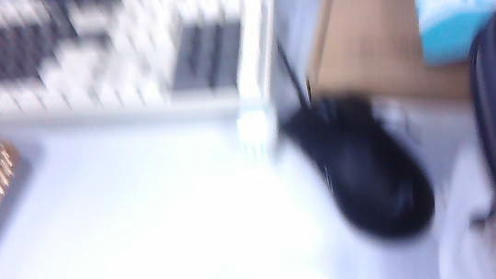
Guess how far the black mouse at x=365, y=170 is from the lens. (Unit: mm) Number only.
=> 266
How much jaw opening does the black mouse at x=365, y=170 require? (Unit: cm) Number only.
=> 5.5
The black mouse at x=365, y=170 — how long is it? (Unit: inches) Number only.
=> 4.4
